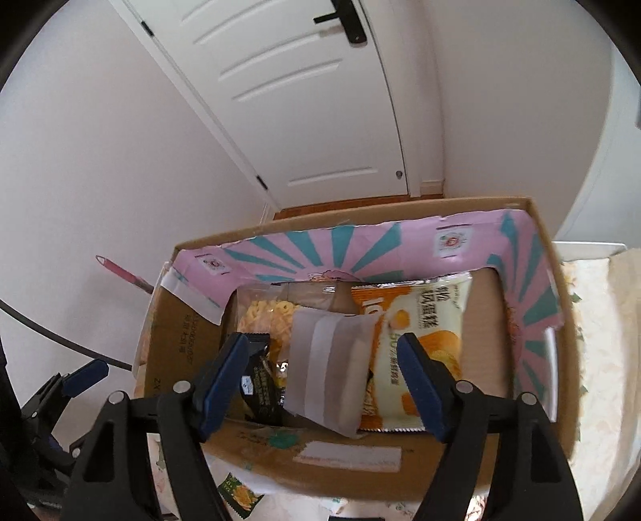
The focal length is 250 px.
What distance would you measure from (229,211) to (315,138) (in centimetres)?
53.5

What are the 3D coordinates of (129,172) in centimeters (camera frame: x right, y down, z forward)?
(-66.9, -35.4, 61.6)

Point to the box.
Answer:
(537, 305)

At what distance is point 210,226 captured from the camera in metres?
1.025

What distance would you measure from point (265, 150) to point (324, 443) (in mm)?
1175

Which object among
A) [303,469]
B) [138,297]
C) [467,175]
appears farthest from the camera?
[138,297]

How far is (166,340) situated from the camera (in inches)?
7.73

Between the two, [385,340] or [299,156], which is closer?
[385,340]

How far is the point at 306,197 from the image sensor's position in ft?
4.366

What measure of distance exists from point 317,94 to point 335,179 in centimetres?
46.9

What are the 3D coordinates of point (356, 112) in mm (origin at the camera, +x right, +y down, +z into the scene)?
(142, -636, 816)

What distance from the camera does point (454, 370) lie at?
0.442ft

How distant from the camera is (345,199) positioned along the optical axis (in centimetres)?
130.2

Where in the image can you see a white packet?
[325, 369]

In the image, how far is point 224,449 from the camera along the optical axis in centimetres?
12.5

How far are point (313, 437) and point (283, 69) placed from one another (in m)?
1.024

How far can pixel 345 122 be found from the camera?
87.1cm

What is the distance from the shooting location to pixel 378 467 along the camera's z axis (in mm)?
106

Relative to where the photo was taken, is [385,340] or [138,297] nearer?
[385,340]
